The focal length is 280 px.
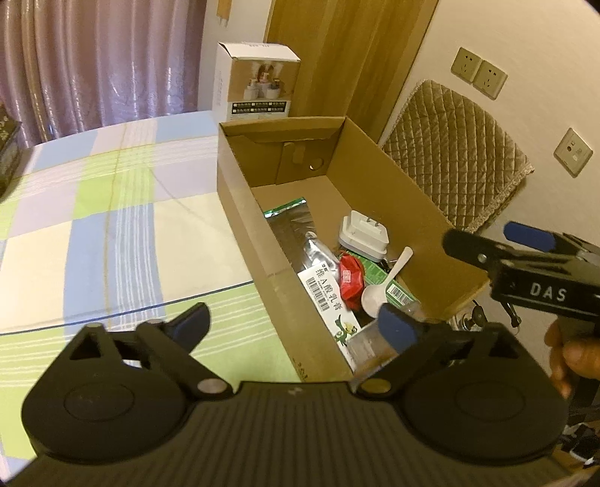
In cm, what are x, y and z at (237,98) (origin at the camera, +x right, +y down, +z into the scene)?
(-10.4, -25.6, 45.6)

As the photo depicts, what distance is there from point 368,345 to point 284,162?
31.1 centimetres

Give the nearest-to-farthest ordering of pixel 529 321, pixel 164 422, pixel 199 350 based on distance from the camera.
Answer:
pixel 164 422
pixel 199 350
pixel 529 321

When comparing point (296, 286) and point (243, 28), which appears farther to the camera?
point (243, 28)

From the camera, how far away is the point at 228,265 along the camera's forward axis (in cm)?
36.1

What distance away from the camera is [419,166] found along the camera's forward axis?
2.453 feet

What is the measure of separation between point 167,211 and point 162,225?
1.10 inches

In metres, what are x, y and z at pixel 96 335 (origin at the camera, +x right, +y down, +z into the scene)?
(-0.067, 0.032, 0.073)

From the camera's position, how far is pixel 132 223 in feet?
1.194

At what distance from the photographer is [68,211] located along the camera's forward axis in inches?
13.50

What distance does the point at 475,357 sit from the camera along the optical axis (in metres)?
0.066

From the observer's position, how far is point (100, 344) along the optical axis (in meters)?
0.069

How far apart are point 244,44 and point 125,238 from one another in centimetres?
40.8

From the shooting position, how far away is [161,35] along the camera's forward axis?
940 millimetres

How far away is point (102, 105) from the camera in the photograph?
107.4cm

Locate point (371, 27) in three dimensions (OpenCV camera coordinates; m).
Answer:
(0.202, -0.564, 0.567)

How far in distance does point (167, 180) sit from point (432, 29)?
33.76 inches

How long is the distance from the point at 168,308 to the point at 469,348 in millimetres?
314

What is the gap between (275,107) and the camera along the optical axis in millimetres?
503

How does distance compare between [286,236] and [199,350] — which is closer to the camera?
[199,350]

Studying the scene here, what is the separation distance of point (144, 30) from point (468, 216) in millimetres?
1481

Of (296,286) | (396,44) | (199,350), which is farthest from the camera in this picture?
(396,44)

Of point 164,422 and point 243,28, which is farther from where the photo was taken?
point 243,28
